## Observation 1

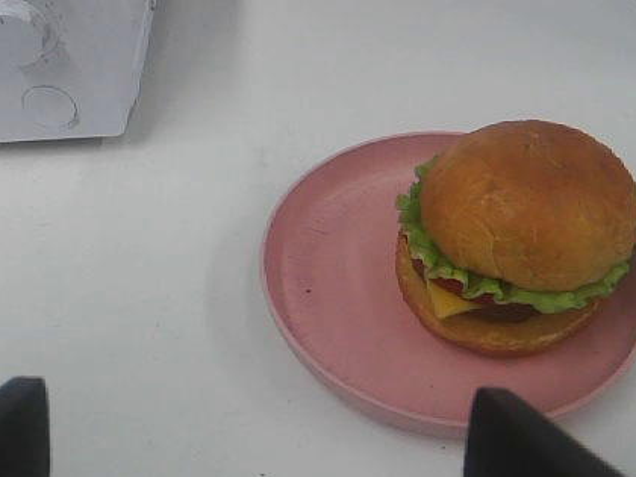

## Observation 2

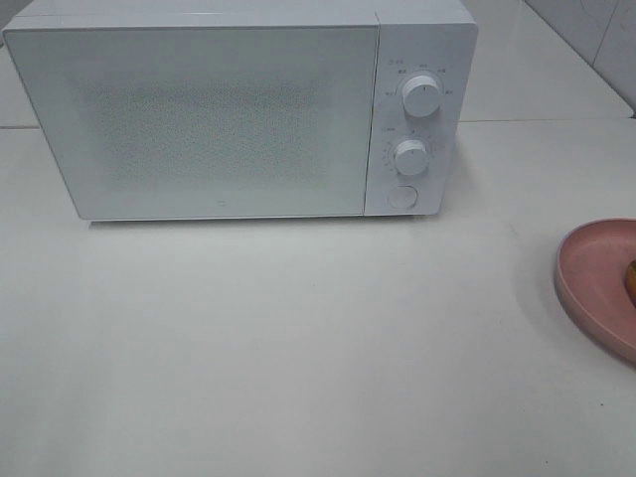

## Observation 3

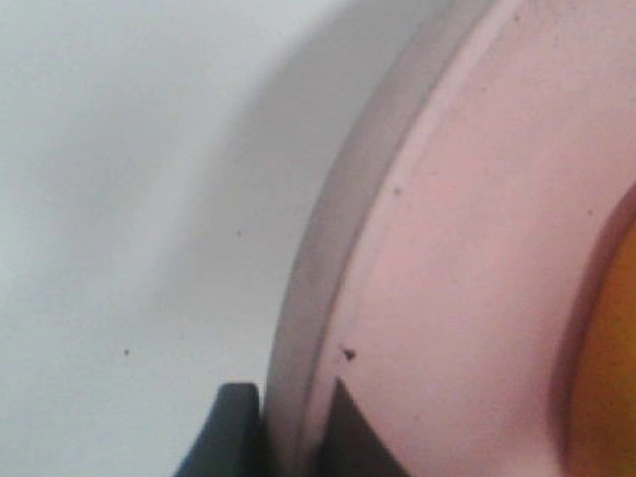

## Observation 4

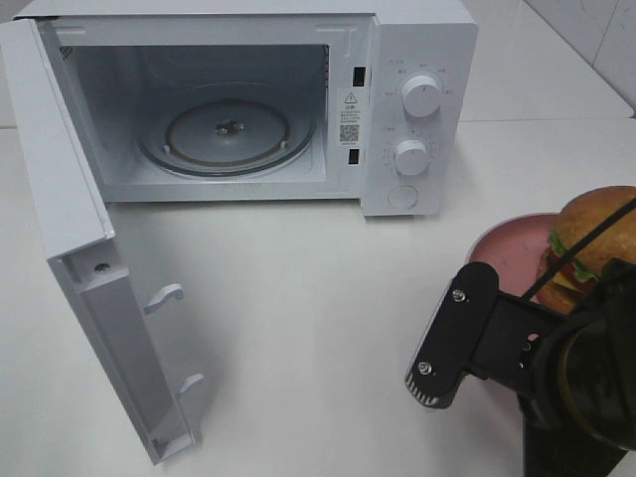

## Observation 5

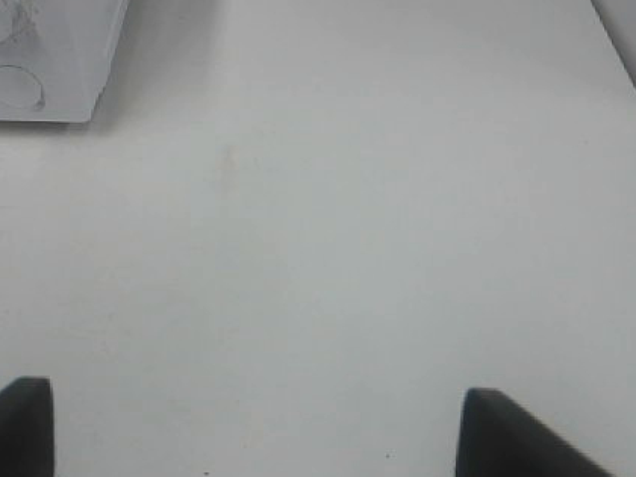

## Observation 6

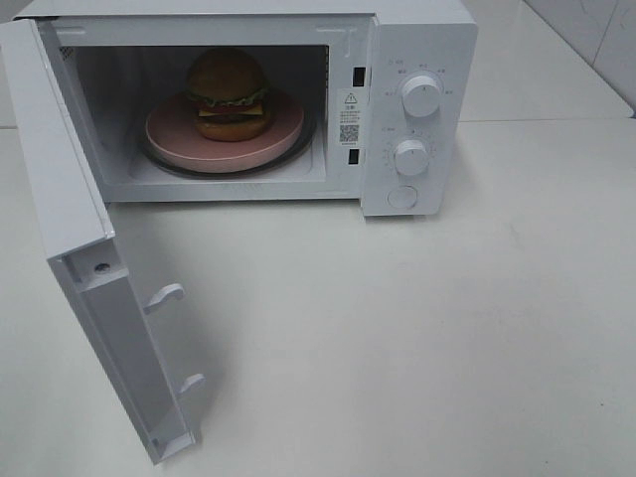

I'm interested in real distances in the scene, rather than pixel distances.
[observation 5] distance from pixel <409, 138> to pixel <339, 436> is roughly 235mm
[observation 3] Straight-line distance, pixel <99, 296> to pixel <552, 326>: 107mm.
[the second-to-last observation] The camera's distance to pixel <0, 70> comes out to 479mm.
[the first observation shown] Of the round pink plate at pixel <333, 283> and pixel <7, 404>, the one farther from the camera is the round pink plate at pixel <333, 283>.
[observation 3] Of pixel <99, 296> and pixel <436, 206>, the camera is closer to pixel <436, 206>.
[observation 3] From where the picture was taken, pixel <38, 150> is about 169mm away.
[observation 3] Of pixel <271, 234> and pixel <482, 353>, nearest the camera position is pixel <482, 353>.
